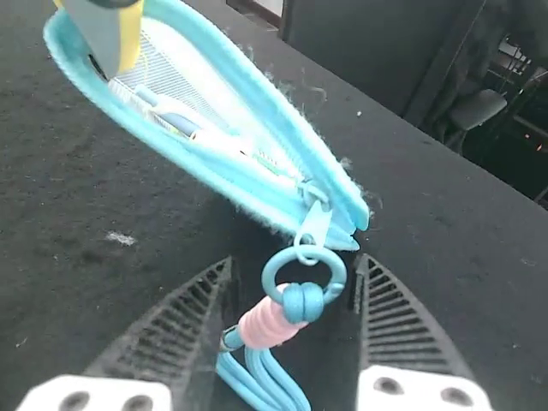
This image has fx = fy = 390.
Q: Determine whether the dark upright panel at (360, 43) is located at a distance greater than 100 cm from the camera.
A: No.
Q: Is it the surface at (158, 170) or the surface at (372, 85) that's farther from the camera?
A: The surface at (372, 85).
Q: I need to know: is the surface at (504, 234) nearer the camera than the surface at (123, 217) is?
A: No.
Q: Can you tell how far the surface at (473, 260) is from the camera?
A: 30.7 cm.
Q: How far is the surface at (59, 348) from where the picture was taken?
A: 19.4 cm.
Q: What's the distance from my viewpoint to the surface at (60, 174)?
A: 26.6 cm.
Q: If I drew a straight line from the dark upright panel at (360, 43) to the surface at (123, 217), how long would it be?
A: 54.3 cm.
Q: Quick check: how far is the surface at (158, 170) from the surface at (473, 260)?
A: 25.4 cm.
